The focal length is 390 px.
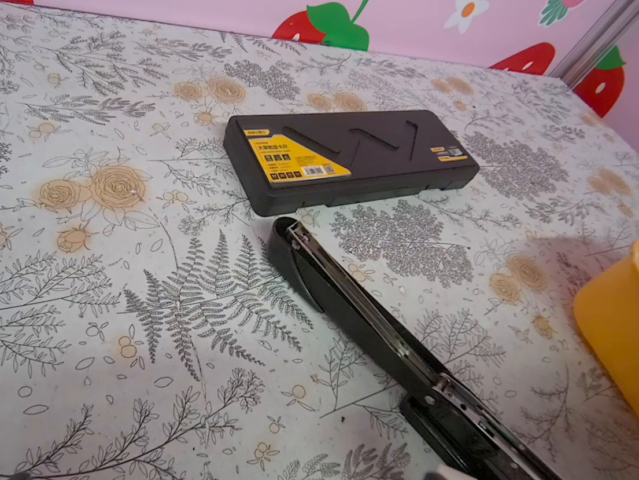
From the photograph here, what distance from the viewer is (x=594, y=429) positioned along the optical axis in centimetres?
32.6

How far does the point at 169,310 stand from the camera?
0.762 feet

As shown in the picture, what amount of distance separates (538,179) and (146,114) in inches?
17.66

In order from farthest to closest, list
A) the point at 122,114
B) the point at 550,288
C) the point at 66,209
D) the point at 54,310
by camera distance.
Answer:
the point at 550,288
the point at 122,114
the point at 66,209
the point at 54,310

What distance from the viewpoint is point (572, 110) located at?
0.708 m

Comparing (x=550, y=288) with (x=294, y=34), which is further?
(x=294, y=34)

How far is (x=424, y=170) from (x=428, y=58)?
0.352 metres

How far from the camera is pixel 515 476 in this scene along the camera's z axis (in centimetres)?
24.1

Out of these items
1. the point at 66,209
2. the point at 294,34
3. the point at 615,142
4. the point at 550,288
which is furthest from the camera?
the point at 615,142

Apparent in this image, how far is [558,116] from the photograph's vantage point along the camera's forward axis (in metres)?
0.676

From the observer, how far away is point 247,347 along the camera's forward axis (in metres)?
0.241

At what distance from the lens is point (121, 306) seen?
0.219 m

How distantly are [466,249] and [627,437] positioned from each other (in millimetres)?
166

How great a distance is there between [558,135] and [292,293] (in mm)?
511

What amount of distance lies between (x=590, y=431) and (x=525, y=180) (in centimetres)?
27.3

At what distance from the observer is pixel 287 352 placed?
0.252 m

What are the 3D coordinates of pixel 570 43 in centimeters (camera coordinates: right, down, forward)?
(40.0, -30.0, 78.8)

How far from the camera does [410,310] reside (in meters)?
0.320

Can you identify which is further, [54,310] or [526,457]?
[526,457]

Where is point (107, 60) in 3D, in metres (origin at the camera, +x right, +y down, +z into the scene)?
(-0.204, -0.162, 0.351)

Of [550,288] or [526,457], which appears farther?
[550,288]

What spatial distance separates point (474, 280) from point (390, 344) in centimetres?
14.6

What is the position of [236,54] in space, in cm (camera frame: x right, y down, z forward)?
(-9.7, -19.6, 44.6)
